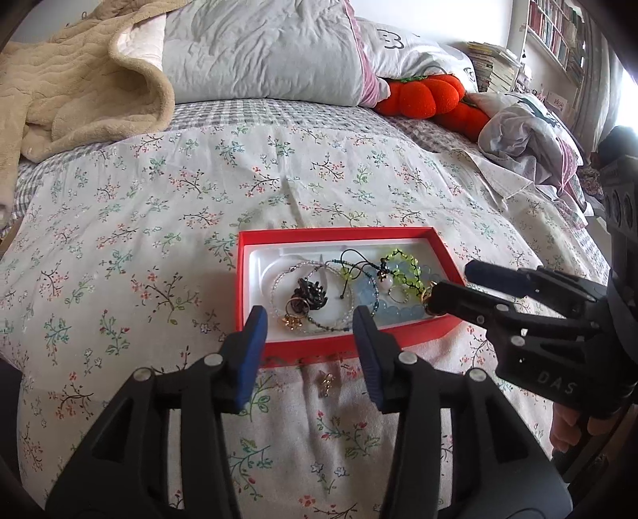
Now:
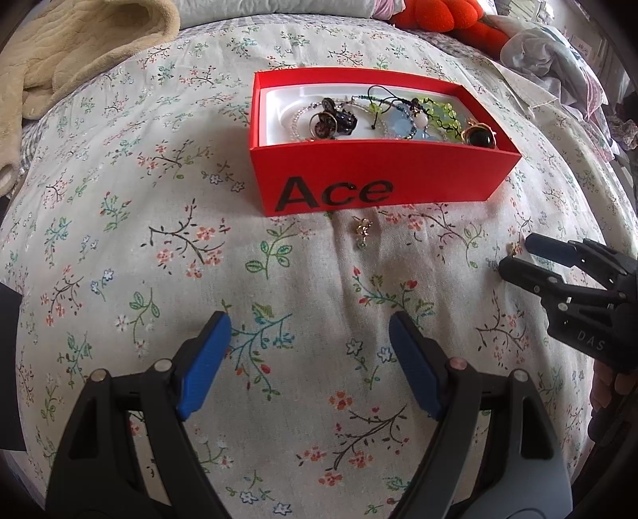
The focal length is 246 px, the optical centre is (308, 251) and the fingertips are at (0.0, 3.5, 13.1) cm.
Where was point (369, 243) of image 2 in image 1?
[331, 393]
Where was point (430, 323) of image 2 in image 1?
[376, 451]
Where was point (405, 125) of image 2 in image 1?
[370, 295]
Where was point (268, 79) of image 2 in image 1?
[252, 237]
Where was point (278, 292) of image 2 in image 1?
[259, 431]
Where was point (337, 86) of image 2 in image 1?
[313, 246]
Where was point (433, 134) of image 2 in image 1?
[396, 295]
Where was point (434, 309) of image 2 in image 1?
[379, 441]
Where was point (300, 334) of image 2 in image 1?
[276, 459]
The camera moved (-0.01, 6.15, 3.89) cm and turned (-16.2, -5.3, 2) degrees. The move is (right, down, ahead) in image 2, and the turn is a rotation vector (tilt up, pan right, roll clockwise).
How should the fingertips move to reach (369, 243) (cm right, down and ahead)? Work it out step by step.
In image 1: (331, 393)
Lens distortion: too large to triangulate
Depth by eye ≈ 14.4 cm
Right of the camera = (x - centre x) * depth / focal length = (369 - 308) * 14.4 / 246 = 3.6 cm
Down from the camera = (y - centre y) * depth / focal length = (243 - 251) * 14.4 / 246 = -0.5 cm
Offset = (right, down, depth) - fingertips = (3.6, -0.5, 14.4) - (0.0, 3.5, 13.1) = (3.6, -4.0, 1.3) cm
Between the fingers? no
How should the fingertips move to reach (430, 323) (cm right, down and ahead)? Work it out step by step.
In image 1: (376, 451)
Lens distortion: too large to triangulate
Depth by eye ≈ 11.7 cm
Right of the camera ≈ 6.6 cm
Down from the camera ≈ 3.9 cm
Offset = (right, down, depth) - fingertips = (6.6, 3.9, 11.7) - (0.0, 3.5, 13.1) = (6.6, 0.4, -1.4) cm
Between the fingers? no
